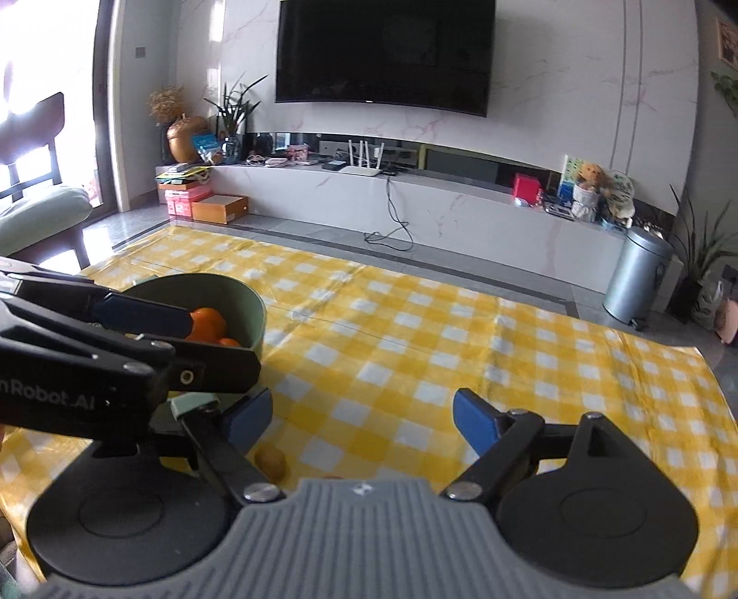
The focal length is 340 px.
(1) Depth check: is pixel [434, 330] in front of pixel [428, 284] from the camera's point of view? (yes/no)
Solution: yes
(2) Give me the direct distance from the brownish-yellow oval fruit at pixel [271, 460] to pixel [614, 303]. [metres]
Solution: approx. 1.58 m
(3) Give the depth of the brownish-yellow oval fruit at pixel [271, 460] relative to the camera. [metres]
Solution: approx. 0.24 m
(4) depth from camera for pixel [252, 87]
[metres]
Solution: approx. 1.80 m
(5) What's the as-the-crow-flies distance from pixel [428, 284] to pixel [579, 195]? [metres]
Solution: approx. 1.40 m
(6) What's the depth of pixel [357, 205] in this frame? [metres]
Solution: approx. 1.73 m
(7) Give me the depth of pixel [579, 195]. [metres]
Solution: approx. 1.40 m
